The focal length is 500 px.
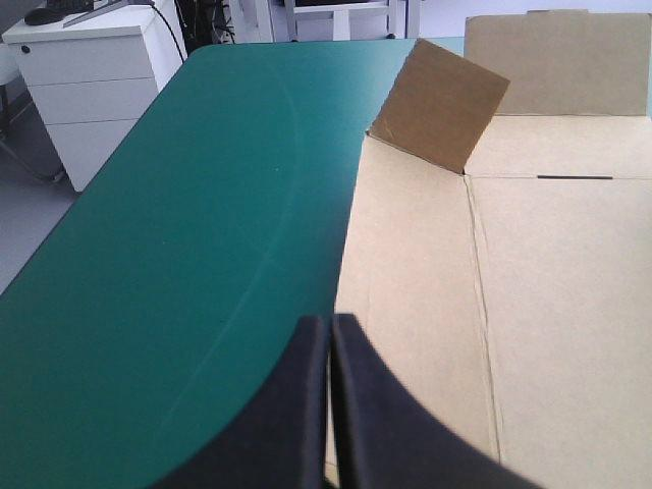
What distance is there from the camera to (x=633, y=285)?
345mm

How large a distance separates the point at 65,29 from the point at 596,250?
1.617 metres

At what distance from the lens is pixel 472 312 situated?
0.336 meters

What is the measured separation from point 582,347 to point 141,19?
1.597 metres

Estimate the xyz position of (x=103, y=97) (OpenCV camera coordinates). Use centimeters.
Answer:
(-70.9, -39.7, 165.2)

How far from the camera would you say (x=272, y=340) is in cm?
33.1

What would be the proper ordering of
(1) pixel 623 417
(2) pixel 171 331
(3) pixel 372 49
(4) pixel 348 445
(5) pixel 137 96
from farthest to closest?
(5) pixel 137 96
(3) pixel 372 49
(2) pixel 171 331
(1) pixel 623 417
(4) pixel 348 445

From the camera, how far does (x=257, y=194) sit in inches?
17.97

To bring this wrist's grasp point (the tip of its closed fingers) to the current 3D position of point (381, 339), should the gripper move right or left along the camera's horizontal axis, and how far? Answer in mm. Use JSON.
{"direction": "right", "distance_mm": 35}

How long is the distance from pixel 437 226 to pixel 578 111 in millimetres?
248

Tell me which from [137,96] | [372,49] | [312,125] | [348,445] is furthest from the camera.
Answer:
[137,96]

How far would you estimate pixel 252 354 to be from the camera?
1.063 feet

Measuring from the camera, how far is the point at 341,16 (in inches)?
82.87

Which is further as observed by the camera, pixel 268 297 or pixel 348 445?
pixel 268 297

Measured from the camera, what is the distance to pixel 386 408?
77 millimetres

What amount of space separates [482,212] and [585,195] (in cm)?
8.9

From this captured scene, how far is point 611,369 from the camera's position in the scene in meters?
0.298

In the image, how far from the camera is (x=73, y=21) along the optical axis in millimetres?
1565

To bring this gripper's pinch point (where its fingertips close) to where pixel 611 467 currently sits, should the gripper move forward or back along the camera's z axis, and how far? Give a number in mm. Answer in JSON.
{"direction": "forward", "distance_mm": 135}

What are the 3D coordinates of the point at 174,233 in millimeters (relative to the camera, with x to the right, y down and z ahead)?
(-123, 12, 421)

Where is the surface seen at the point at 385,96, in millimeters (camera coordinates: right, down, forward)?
(74, -143, 587)

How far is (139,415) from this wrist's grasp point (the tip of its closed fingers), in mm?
223

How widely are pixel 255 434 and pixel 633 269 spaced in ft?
1.198

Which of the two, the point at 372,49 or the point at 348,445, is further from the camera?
the point at 372,49

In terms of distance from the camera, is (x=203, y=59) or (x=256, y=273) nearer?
(x=256, y=273)

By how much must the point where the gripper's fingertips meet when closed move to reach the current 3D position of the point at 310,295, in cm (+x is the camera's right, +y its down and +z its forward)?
(-1.0, 2.3, 23.8)

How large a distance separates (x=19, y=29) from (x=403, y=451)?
1.858 m
